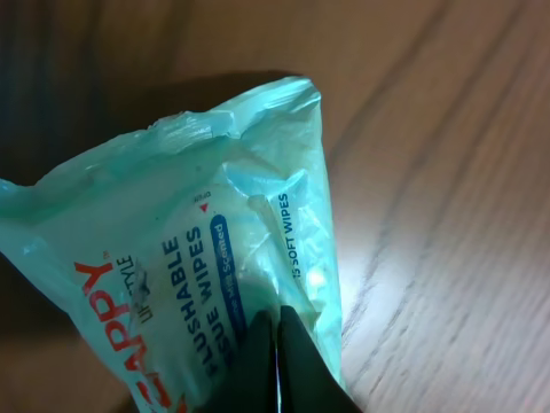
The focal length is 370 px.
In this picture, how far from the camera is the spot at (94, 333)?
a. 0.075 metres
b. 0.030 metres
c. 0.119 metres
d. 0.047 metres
a. 0.075 metres
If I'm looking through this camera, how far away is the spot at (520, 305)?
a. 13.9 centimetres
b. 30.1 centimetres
a. 13.9 centimetres
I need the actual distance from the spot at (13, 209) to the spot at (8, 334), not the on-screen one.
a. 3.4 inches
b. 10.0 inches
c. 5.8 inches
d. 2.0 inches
d. 2.0 inches
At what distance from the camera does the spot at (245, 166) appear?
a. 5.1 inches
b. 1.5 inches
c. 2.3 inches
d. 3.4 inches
d. 3.4 inches
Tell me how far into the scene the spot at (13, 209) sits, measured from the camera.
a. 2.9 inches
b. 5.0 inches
a. 2.9 inches
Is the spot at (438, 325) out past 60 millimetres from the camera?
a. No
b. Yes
b. Yes
